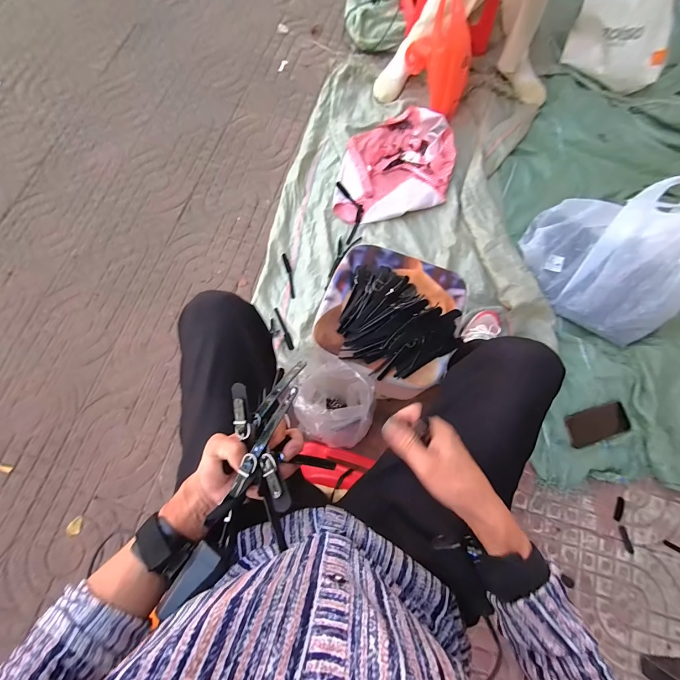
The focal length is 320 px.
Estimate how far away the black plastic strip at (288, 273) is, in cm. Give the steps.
Endpoints: (284, 253), (294, 298)
Physical span ≈ 13.4 cm
Span in pixels = √((294 - 284)² + (298 - 253)²) = 46 px
Depth = focal length × physical span / span in pixels = 320 × 13.4 / 46 = 93.2 cm
